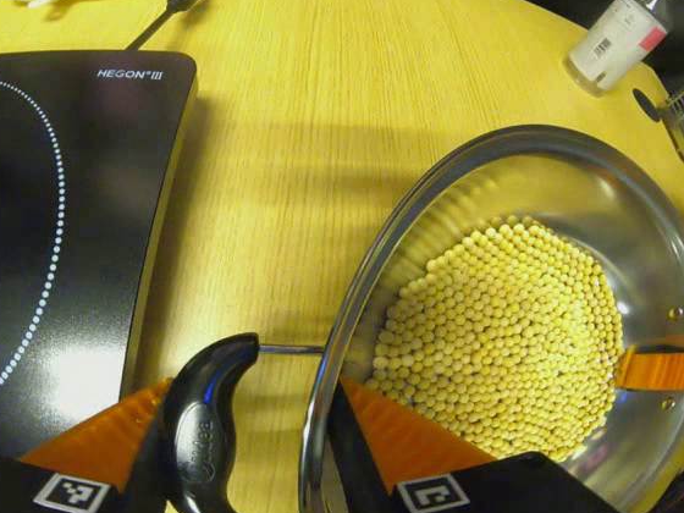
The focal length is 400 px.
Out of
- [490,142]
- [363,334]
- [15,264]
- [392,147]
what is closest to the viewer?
[15,264]

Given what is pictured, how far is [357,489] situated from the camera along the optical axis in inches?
3.39

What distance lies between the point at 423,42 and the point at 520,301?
0.228 metres

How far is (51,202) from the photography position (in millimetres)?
119

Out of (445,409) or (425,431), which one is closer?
(425,431)

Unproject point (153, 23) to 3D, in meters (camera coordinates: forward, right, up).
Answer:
(0.192, -0.116, 0.175)

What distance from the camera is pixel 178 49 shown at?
0.207m

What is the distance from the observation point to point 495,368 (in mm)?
193

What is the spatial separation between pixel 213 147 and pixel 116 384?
144mm

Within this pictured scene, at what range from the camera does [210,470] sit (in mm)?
99

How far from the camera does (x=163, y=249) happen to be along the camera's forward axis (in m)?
0.171

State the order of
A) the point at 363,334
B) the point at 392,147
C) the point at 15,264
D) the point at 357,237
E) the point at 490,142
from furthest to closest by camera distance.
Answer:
1. the point at 392,147
2. the point at 357,237
3. the point at 363,334
4. the point at 490,142
5. the point at 15,264

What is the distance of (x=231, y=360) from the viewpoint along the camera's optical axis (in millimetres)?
122

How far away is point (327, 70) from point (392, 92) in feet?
0.150

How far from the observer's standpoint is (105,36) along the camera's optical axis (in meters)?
0.197

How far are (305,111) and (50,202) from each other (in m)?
0.153

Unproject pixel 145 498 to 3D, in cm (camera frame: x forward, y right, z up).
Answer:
(7.5, -4.6, -7.5)

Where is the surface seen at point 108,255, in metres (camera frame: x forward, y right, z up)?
(0.123, -0.084, -0.001)

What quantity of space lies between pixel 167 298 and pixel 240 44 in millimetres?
194

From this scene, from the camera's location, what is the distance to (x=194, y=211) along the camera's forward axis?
7.13 inches

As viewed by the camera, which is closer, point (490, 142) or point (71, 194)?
point (71, 194)

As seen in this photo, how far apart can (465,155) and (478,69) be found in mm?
188

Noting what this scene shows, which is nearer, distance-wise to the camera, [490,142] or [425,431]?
[425,431]
